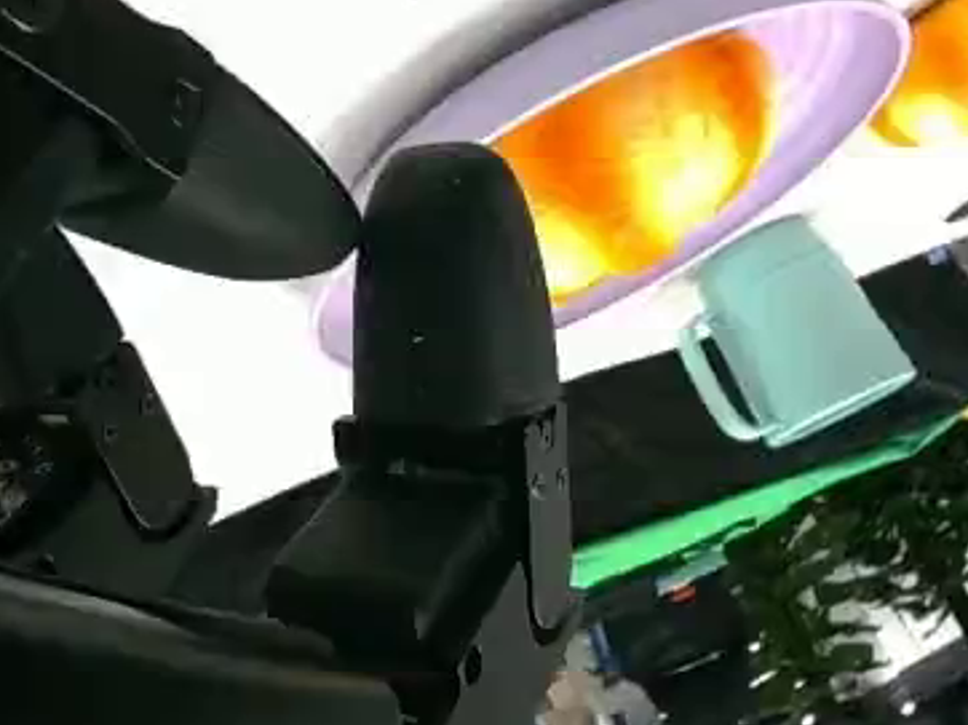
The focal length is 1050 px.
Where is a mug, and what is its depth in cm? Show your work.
Pixel: (811, 354)
Endpoints: (699, 391), (857, 286)
Span in the image = √((857 - 699)² + (391 - 286)²) = 190 px
Actual span ≈ 9.4 cm
Depth = focal length · actual span / span in the image = 1050 · 9.4 / 190 = 51.9 cm
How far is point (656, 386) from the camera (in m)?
0.98
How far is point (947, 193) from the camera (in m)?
0.61
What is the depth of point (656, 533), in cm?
98.6
